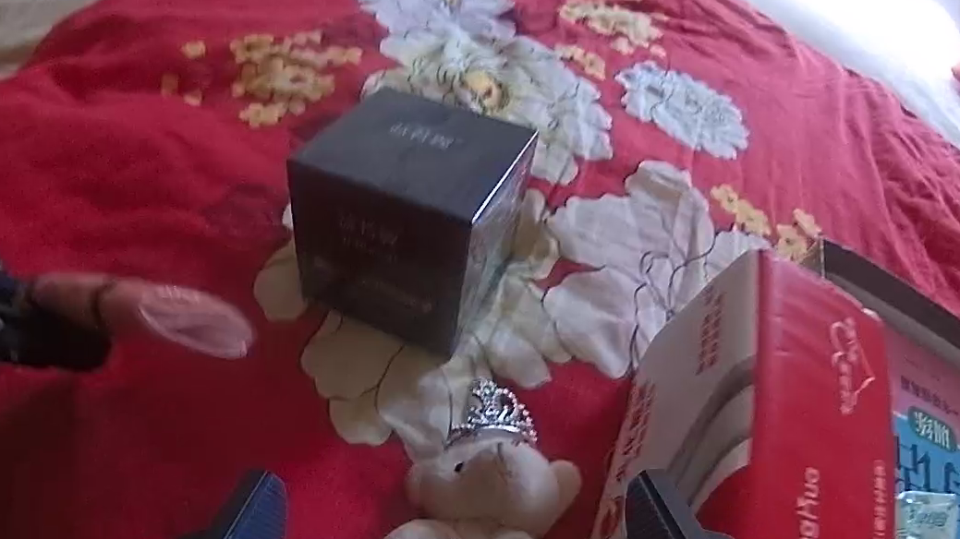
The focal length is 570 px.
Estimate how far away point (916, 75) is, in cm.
59.9
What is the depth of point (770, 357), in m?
0.141
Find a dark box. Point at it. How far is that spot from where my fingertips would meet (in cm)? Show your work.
Where the fingertips would meet: pixel (466, 484), depth ≈ 12.9 cm
Dark box: pixel (407, 192), depth ≈ 18.6 cm
Forward = object depth - fingertip depth = 18.6 - 12.9 = 5.7 cm
Right of the fingertips ≈ -1.9 cm
Down from the fingertips ≈ -8.1 cm
Straight-line distance = √(forward² + right² + down²) = √(5.7² + (-1.9)² + (-8.1)²) = 10.1 cm
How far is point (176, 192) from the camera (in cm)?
24.8
